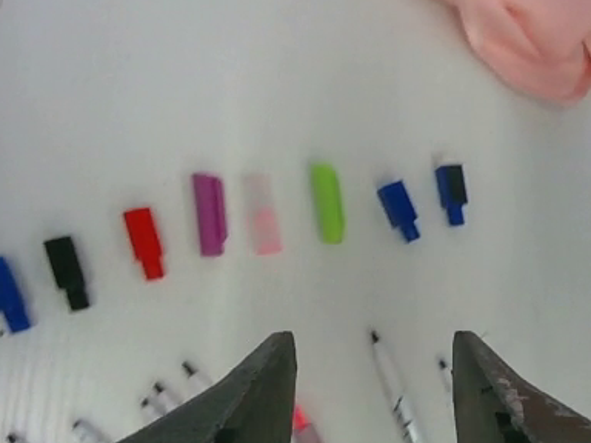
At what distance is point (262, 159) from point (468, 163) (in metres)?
0.122

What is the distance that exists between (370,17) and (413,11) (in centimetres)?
2.9

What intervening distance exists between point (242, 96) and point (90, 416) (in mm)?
173

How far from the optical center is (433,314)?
12.77 inches

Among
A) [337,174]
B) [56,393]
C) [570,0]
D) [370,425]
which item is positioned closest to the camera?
[56,393]

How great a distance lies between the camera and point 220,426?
0.294ft

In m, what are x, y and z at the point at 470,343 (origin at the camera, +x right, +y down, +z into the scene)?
(0.039, 0.028, 0.130)

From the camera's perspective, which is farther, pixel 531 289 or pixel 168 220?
pixel 531 289

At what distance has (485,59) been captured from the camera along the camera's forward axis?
361 millimetres

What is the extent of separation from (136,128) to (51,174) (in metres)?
0.044

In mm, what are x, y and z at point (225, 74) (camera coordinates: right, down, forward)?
(-35, -76, 328)

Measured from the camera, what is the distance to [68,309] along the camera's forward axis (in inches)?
11.24

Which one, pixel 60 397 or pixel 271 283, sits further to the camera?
pixel 271 283

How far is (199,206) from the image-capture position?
0.303 meters

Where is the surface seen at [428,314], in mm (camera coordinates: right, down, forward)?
(73, 51, 324)

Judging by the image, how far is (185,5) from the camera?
331 millimetres

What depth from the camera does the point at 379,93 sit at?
13.64 inches

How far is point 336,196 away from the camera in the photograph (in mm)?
319

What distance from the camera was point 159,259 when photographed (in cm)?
29.3

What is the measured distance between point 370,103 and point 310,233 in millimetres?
84

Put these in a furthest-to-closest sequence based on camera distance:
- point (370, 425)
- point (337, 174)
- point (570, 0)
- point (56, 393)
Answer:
point (570, 0) → point (337, 174) → point (370, 425) → point (56, 393)

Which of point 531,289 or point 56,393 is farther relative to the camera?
point 531,289

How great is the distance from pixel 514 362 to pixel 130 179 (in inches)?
9.04
